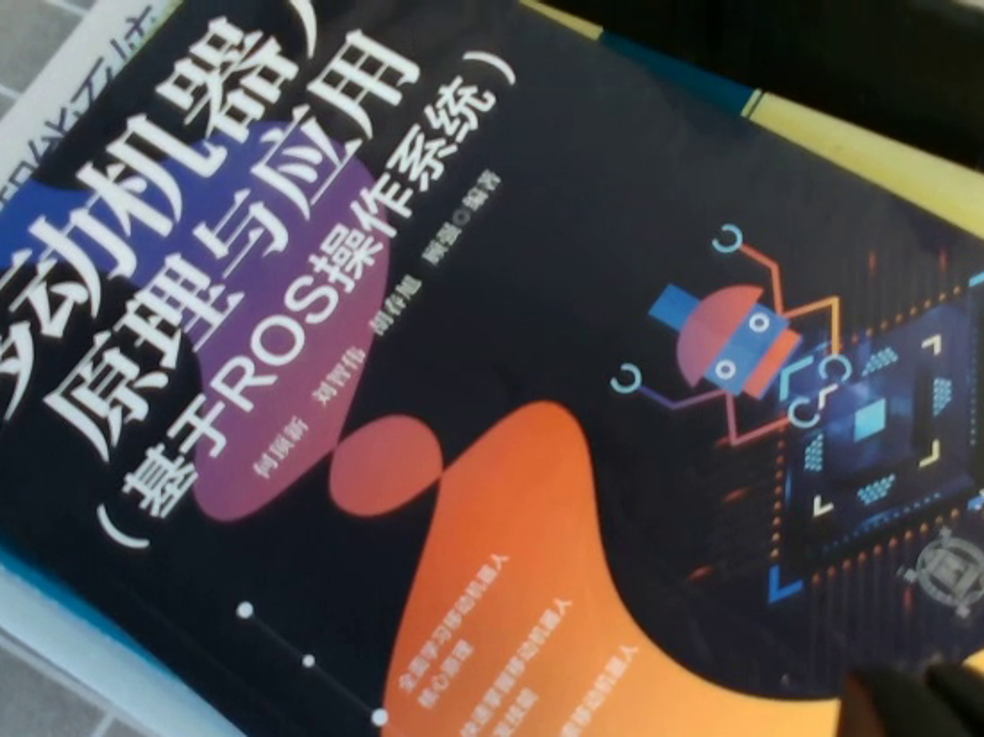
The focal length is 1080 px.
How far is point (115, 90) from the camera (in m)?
0.277
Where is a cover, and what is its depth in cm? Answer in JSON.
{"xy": [510, 421], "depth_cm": 23.4}
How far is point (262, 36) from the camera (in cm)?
27.5
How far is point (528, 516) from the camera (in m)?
0.227
